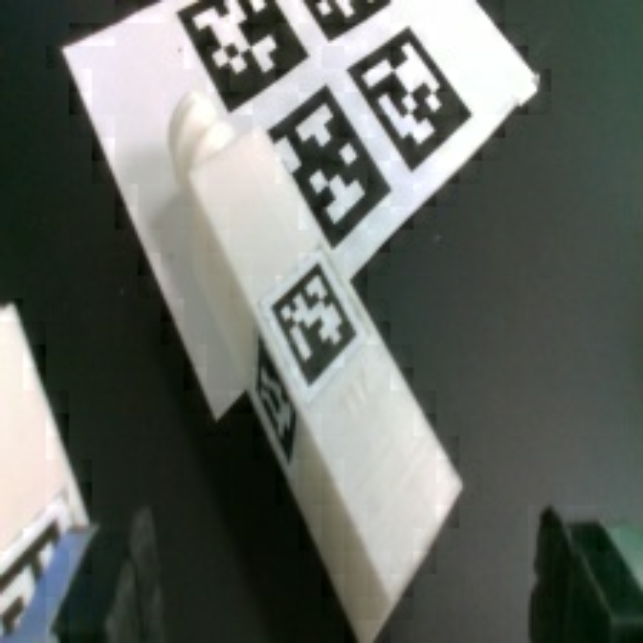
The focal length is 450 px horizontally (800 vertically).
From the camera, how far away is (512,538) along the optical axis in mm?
161

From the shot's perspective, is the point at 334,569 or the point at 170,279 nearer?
the point at 334,569

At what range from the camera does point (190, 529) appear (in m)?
0.15

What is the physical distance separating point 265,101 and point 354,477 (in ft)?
0.42

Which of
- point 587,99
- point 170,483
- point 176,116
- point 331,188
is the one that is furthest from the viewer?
point 587,99

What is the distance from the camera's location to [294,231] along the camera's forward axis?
0.506 ft

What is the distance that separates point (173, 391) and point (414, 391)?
89 mm

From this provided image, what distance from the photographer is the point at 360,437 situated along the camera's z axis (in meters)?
0.13

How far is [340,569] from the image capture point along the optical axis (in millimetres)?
138

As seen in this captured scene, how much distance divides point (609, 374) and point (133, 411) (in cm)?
19.0

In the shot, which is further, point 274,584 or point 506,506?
point 506,506

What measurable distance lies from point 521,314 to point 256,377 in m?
0.12

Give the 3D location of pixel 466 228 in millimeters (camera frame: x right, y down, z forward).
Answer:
(65, -23, 210)

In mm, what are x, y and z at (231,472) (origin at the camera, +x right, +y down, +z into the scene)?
(-32, 30, 154)

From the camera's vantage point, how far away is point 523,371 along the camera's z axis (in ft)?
0.61

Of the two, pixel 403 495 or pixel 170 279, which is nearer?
pixel 403 495

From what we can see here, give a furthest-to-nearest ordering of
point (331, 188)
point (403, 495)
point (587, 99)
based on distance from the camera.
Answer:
point (587, 99), point (331, 188), point (403, 495)

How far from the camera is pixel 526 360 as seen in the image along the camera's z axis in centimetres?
18.9

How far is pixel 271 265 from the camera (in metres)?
0.15

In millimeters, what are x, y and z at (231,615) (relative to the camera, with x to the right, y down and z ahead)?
(-29, 52, 139)

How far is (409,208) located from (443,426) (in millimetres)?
64

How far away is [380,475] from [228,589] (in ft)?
0.17

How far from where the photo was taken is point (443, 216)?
0.21 meters
